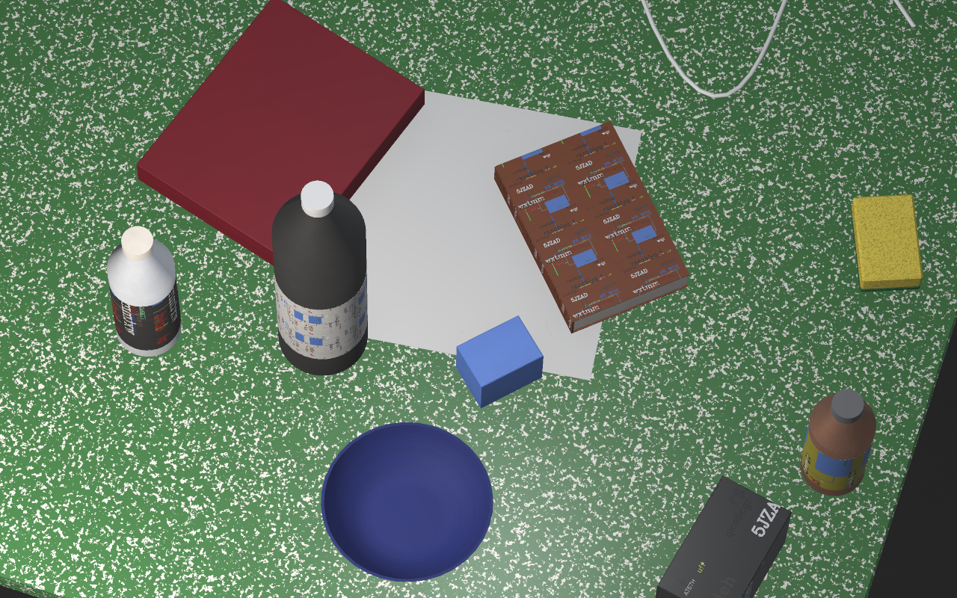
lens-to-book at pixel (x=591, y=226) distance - 4.2 m
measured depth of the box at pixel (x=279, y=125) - 4.2 m
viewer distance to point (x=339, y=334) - 4.0 m
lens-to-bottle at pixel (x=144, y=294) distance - 4.0 m
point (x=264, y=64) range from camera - 4.2 m
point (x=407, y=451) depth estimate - 4.1 m
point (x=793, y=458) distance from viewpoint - 4.1 m
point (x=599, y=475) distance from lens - 4.1 m
